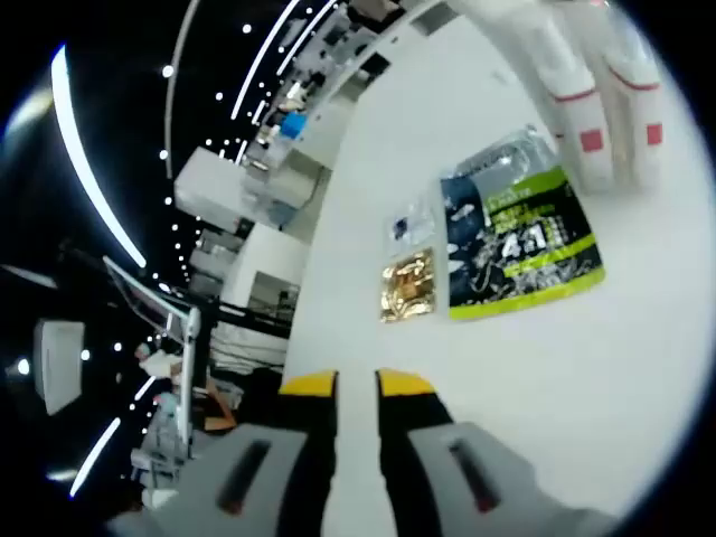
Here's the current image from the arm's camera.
<question>How far is the surface at 413,432 from where the picture was taken? Tell me briefly.</question>
<answer>6.3 cm.</answer>
<question>How far is the surface at 326,201 from where the picture was taken? Tell me briefly.</question>
<answer>50.9 cm.</answer>
<question>How far is the surface at 515,137 from where the picture was taken? Tell me briefly.</question>
<answer>15.5 cm.</answer>
<question>How far is the surface at 474,261 from where the picture was taken? Tell me briefly.</question>
<answer>16.1 cm.</answer>
